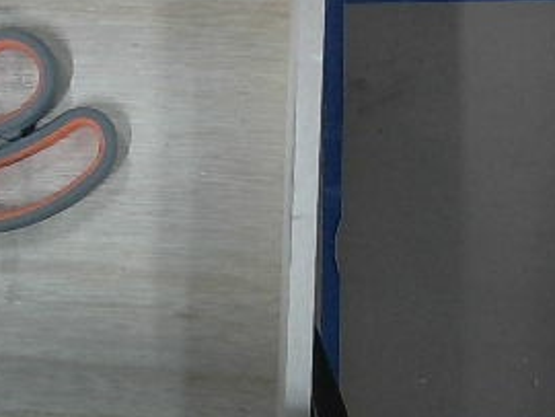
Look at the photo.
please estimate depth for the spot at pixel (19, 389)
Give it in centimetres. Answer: 38.0 cm.
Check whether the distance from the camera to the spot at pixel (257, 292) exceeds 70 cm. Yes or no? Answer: No.
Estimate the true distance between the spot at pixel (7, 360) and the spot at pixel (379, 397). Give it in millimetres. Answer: 221 mm.
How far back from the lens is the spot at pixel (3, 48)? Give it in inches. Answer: 14.9 in.
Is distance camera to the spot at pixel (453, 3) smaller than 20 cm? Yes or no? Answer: No.
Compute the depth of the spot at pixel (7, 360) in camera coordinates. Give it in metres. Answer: 0.379 m.
